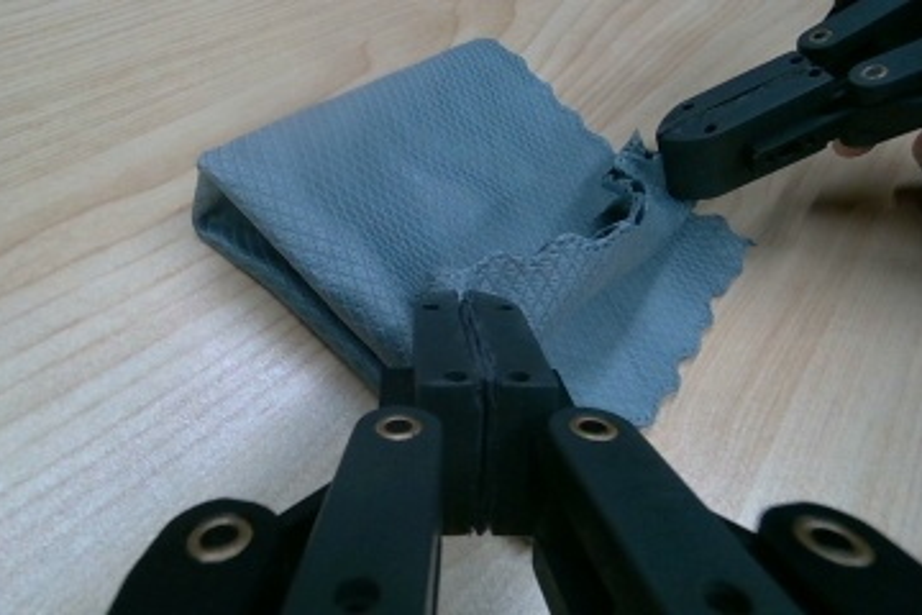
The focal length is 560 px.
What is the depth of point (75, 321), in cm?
12.1
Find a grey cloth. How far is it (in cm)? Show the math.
Pixel: (436, 185)
Edge pixels: (293, 115), (678, 383)
Size in the image = √((678 - 293)² + (383 - 115)²) = 469 px
True size ≈ 11.2 cm
Distance from the camera = focal length × true size / size in the image = 560 × 11.2 / 469 = 13.4 cm
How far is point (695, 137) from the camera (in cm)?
14.4
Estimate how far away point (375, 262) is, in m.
0.114
